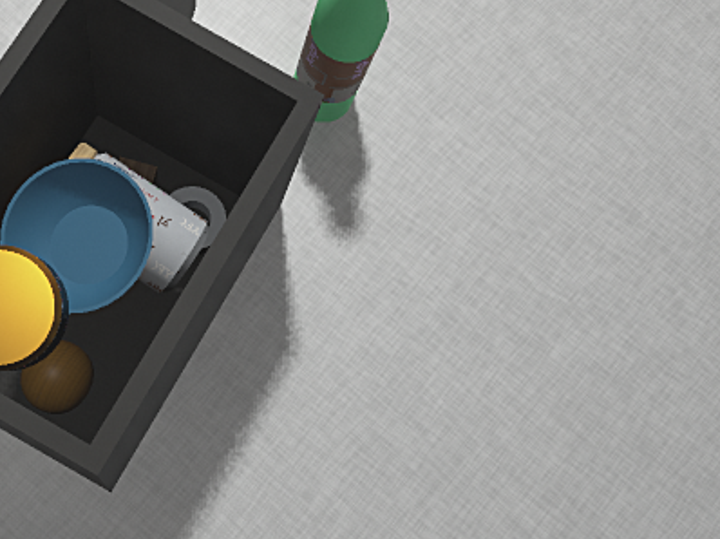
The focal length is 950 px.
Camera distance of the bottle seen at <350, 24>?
It's 29.8 inches away.
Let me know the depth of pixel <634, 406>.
Roughly 35.2 inches.
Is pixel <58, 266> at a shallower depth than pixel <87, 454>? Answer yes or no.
no
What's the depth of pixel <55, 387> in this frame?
That's 28.5 inches.
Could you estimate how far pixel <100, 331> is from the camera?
Its depth is about 31.6 inches.
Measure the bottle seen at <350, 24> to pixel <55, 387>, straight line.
My estimate is 14.4 inches.
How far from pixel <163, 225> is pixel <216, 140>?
Straight line: 4.2 inches.
